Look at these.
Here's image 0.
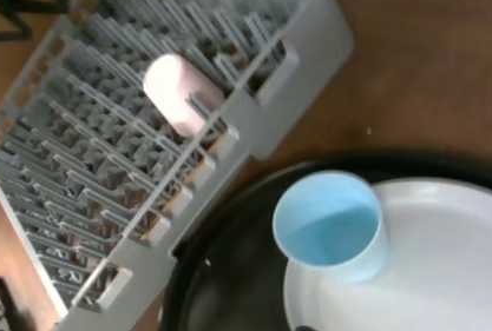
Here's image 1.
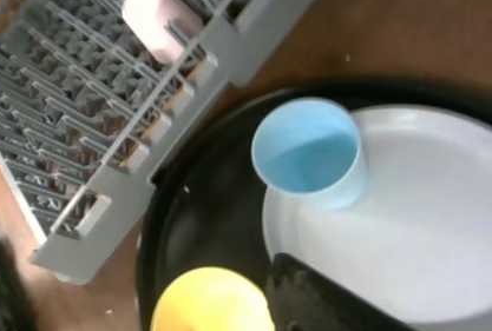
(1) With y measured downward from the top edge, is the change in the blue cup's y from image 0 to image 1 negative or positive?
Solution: Negative
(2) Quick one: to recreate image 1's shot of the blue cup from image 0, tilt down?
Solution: Yes
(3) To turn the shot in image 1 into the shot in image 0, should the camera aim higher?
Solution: Yes
